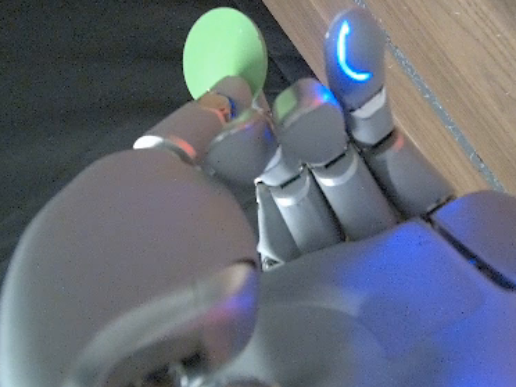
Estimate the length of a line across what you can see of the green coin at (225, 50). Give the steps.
Real size ~ 3.6 cm
Edges: (183, 54), (265, 48)
Apparent size = sqrt((265 - 183)**2 + (54 - 48)**2) = 82 px
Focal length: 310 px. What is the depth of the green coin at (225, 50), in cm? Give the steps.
Depth = focal length * real size / apparent size = 310 * 3.6 / 82 = 13.6 cm
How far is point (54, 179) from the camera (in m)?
0.628
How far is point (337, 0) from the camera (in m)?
0.425
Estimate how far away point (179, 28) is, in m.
0.655
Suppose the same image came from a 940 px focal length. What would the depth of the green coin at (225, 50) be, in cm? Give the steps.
Depth = focal length * real size / apparent size = 940 * 3.6 / 82 = 41.3 cm
